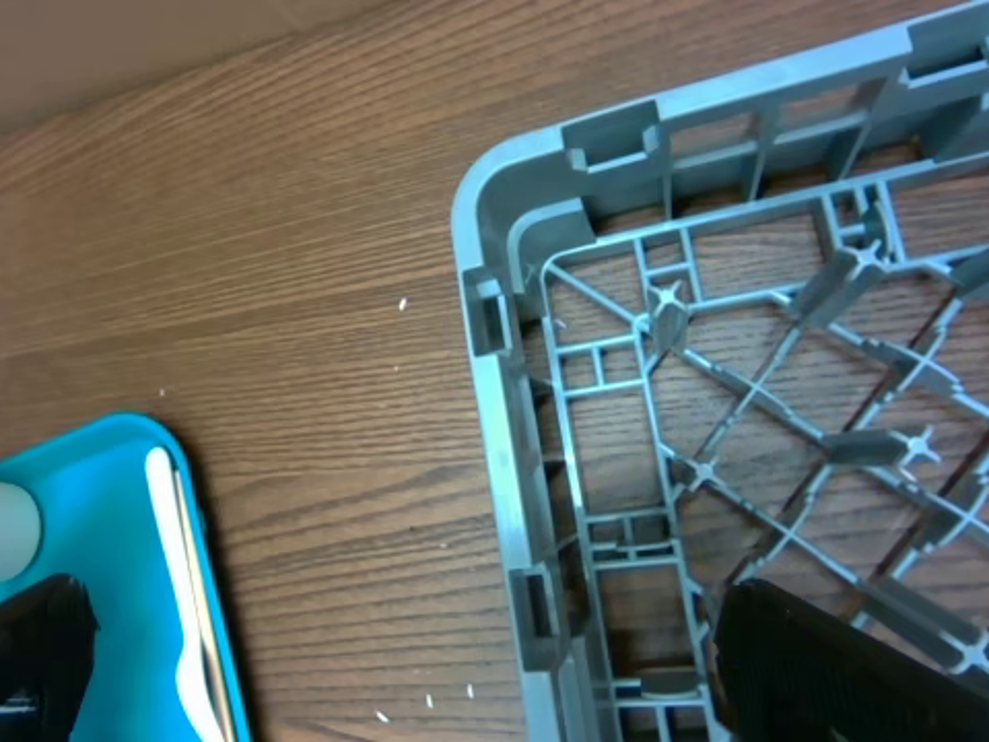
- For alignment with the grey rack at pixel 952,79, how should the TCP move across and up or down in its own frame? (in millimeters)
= right 156 and up 67
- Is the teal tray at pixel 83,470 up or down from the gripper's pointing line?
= down
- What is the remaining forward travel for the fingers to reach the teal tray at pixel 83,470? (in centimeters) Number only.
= 26
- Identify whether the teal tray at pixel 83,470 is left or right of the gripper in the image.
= left
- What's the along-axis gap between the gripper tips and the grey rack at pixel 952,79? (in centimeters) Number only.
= 14
